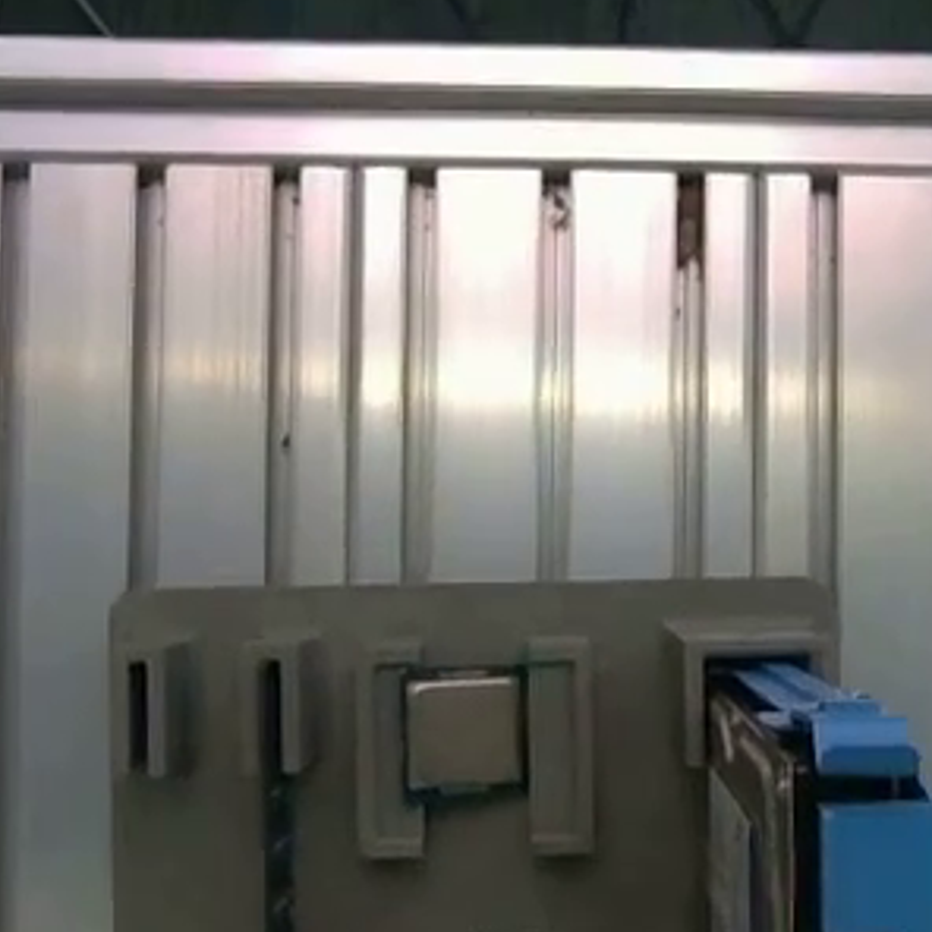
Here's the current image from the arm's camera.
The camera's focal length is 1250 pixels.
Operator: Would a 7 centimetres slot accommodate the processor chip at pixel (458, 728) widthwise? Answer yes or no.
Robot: Yes
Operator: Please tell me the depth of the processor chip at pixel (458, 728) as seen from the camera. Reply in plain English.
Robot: The processor chip at pixel (458, 728) sits about 34.8 centimetres away.
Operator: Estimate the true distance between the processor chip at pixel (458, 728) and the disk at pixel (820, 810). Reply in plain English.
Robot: That's roughly 16.0 centimetres.
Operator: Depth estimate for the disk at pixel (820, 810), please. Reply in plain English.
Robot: It's 20.8 centimetres away.
